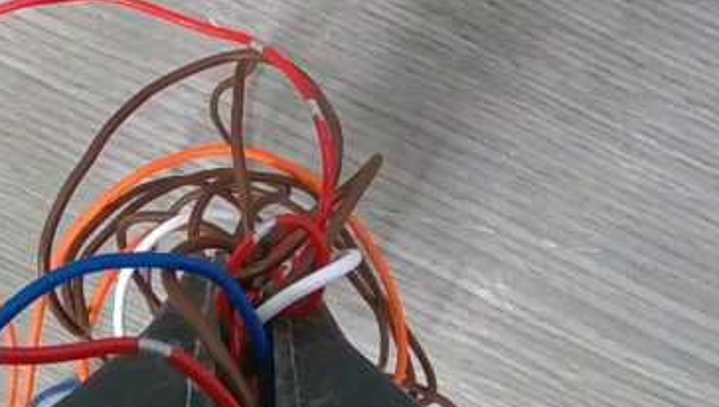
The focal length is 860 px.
**Question:** Say whether the point at (502, 348) sits closer to the lens than the point at (141, 346) does.
1. No 2. Yes
**Answer:** 1

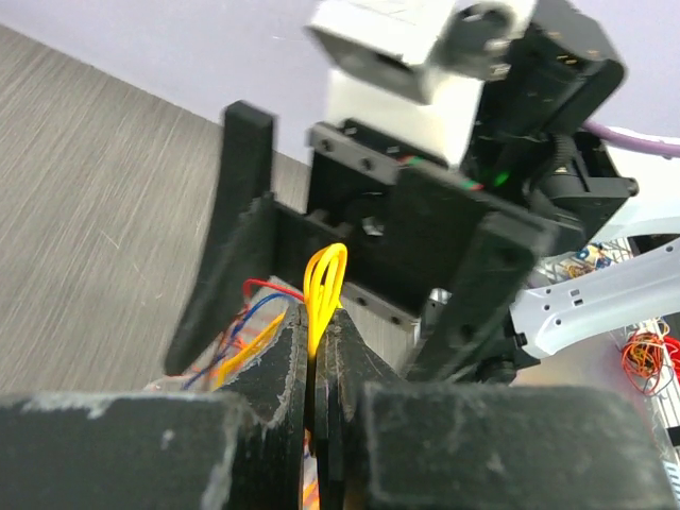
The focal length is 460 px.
**Question:** Say whether the point at (561, 198) sits closer to the lens than the point at (456, 118) does.
1. Yes 2. No
**Answer:** 2

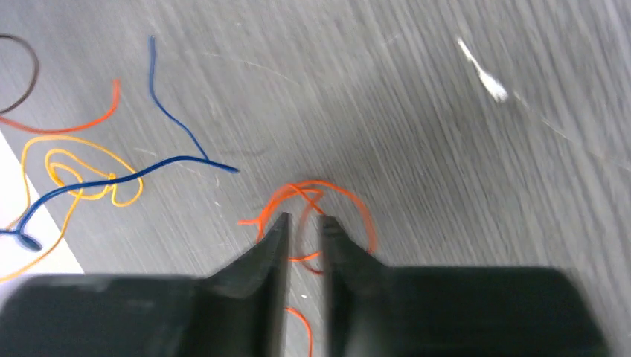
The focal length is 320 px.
**Question:** Say whether the point at (193, 78) sits closer to the lens than the point at (573, 217) does.
1. Yes 2. No
**Answer:** 2

